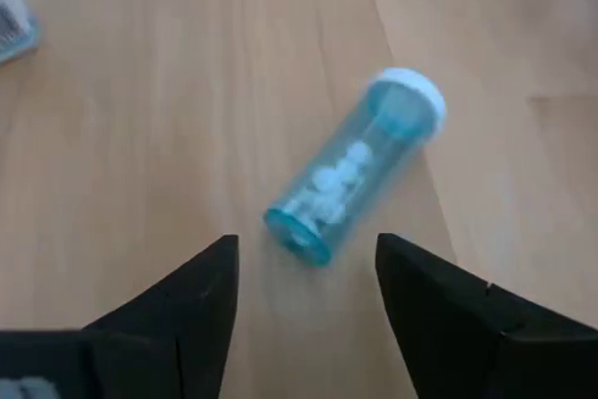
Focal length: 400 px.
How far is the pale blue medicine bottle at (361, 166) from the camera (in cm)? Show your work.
Actual span ≈ 2.1 cm
Edges: (329, 140), (382, 183)
Span in the image = √((382 - 329)² + (183 - 140)²) = 68 px
Depth = focal length × actual span / span in the image = 400 × 2.1 / 68 = 12.4 cm
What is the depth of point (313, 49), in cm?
15.5
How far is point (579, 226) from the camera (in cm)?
12.6
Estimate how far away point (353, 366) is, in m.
0.10
